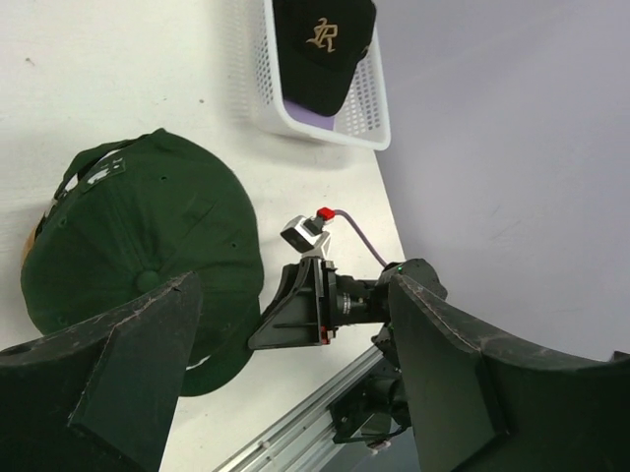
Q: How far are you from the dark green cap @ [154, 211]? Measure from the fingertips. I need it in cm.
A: 14.1 cm
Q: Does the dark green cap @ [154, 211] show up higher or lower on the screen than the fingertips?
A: higher
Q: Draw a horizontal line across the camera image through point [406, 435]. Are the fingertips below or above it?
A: above
